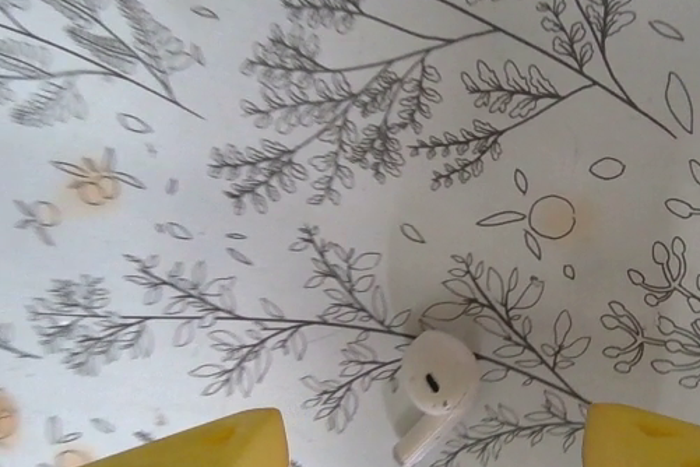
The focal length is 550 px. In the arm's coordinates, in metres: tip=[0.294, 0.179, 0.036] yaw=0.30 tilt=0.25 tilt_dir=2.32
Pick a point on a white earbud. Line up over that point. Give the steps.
White earbud: at (439, 375)
Where the gripper would land: (442, 390)
Offset right in the image ≈ -0.001 m
Offset up in the image ≈ 0.001 m
Image right, in the arm's axes = (cos(yaw), sin(yaw)) = (cos(0.30), sin(0.30)) = (0.955, 0.296)
Image up, in the arm's axes = (-sin(yaw), cos(yaw)) = (-0.296, 0.955)
Move = offset right · image right + offset up · image up = -0.001 · (0.955, 0.296) + 0.001 · (-0.296, 0.955) = (-0.001, 0.001) m
Goal = tip + move = (0.294, 0.179) + (-0.001, 0.001) = (0.293, 0.180) m
Distance to move = √((-0.001)² + 0.001²) = 0.001 m
Lined up to begin with (within 0.02 m)? 0.001 < 0.02, so yes
